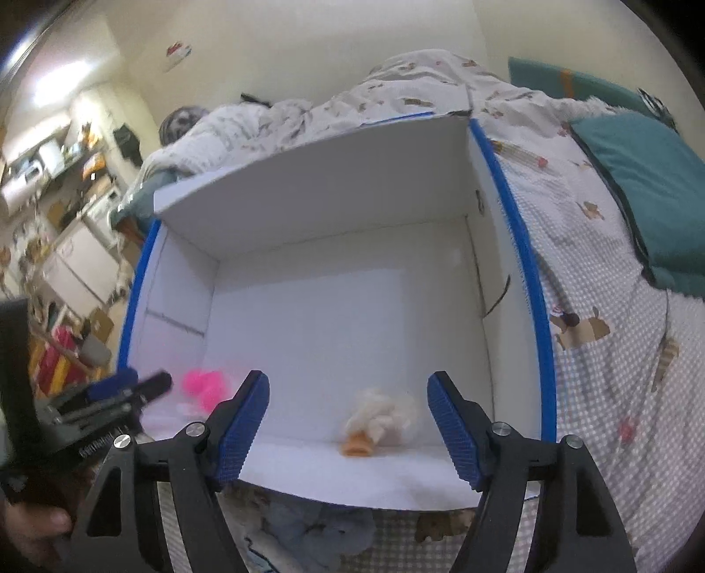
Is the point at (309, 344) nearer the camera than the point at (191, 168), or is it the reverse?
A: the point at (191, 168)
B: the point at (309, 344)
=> B
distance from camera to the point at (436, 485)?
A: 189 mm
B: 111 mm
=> B
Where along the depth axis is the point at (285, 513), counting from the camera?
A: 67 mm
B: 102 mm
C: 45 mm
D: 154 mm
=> D
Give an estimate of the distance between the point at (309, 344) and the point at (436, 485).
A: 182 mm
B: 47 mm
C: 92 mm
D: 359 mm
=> A
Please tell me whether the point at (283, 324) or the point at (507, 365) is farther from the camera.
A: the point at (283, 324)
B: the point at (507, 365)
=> A
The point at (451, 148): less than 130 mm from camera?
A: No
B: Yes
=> A
